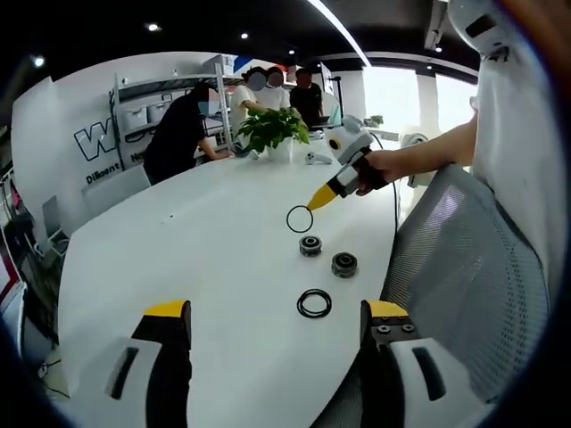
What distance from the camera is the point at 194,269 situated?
1.047 ft

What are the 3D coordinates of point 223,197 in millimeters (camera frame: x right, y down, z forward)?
(-195, -65, 615)

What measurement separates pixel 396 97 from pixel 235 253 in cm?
586.1

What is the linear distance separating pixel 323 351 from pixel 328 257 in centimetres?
17.2

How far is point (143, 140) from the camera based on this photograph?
196.5cm

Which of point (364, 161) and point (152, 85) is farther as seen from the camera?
point (152, 85)

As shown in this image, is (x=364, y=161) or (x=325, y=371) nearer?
(x=325, y=371)

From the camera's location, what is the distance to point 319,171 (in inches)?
29.67

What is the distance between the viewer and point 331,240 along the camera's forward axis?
0.36 meters

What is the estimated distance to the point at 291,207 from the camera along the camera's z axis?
0.50m

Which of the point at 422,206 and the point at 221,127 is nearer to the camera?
the point at 422,206

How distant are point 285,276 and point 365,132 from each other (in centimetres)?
28.4

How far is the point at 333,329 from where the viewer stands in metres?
0.20

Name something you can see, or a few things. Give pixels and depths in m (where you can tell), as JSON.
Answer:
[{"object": "potted plant", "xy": [272, 129], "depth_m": 0.845}, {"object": "grey mesh chair", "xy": [464, 268]}]

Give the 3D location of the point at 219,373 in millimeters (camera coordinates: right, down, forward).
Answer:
(-72, 183, 155)

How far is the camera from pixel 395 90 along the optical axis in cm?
367.6

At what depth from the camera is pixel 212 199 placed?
0.61 m

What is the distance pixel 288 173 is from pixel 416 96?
5.54 m
